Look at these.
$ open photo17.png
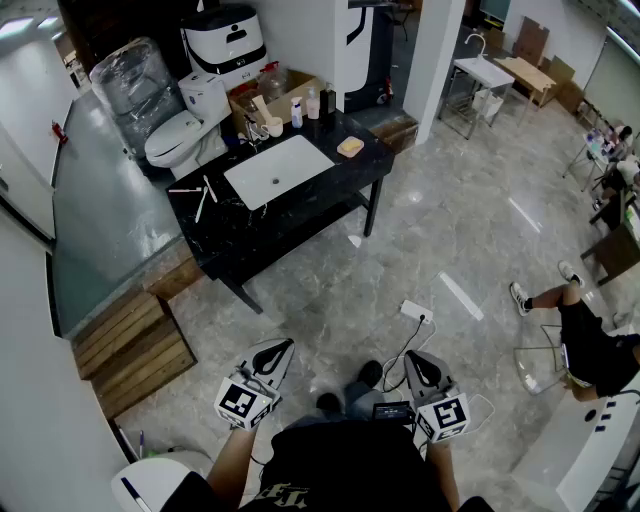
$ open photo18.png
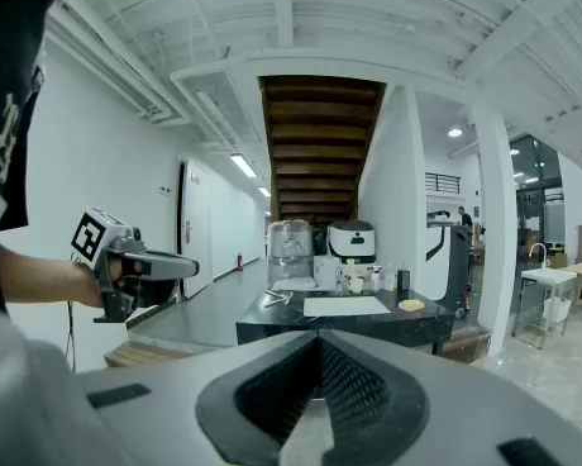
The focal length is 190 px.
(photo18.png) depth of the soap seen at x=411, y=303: 0.807 m.
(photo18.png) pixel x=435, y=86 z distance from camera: 1.239 m.
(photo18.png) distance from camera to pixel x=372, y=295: 1.058 m.
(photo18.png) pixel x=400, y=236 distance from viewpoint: 1.651 m.
